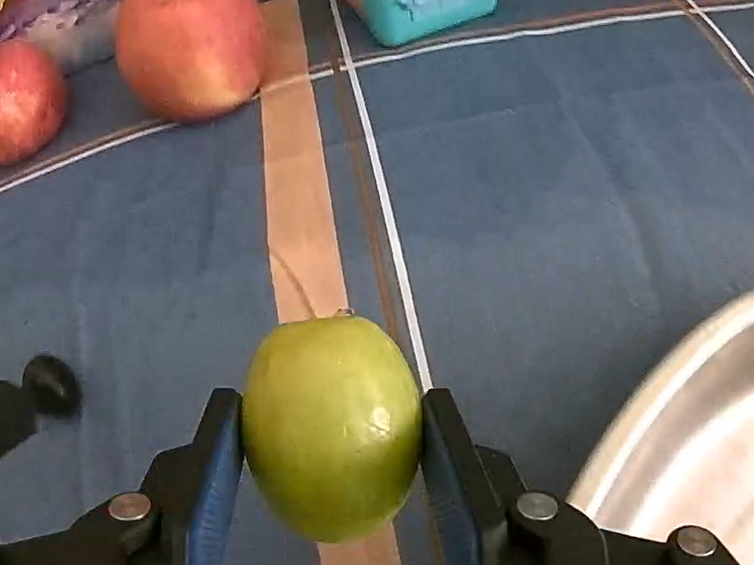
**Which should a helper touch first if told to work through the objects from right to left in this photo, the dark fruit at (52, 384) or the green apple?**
the green apple

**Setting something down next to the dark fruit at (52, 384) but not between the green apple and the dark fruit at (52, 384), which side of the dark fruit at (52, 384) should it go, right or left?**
left

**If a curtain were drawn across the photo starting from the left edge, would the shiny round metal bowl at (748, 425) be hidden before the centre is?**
no

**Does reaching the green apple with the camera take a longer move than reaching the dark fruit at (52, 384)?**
no

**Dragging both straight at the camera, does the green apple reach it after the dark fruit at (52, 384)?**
no

